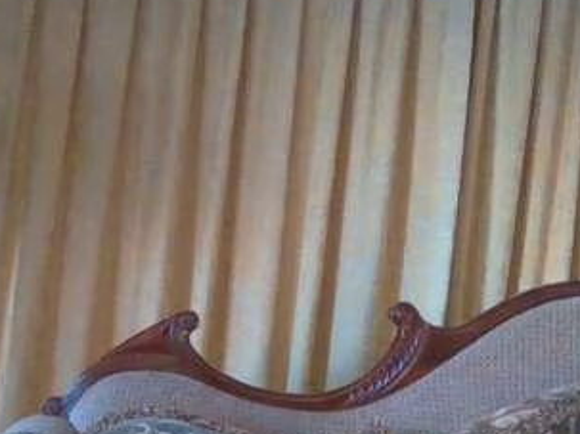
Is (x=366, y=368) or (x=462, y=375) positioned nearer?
(x=462, y=375)

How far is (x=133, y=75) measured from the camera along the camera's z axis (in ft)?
8.147

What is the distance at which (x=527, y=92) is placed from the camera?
263.4 cm

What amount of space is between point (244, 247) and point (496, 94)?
3.186 feet

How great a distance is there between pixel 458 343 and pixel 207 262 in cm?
85.8

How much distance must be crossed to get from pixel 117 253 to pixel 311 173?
2.249ft

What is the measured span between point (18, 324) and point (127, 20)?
1.067 m

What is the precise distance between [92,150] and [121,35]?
15.29 inches

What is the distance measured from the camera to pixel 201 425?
168.8 cm

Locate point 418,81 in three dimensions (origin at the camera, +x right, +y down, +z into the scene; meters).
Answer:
(0.407, -0.436, 2.576)

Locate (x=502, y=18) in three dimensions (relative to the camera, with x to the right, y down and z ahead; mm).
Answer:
(684, -645, 2643)

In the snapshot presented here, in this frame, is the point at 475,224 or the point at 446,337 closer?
the point at 446,337

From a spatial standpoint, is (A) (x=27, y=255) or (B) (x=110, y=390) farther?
(A) (x=27, y=255)

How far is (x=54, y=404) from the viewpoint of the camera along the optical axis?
1840 millimetres

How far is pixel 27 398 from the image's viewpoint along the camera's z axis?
7.752 ft

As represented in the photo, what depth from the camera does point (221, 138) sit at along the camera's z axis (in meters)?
2.496

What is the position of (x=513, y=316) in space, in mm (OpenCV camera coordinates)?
(571, 261, 2012)

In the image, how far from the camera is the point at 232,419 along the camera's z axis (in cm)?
180.1

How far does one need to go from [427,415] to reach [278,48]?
1.281 meters

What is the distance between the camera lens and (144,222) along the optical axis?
8.043 ft

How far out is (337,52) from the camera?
255.5cm
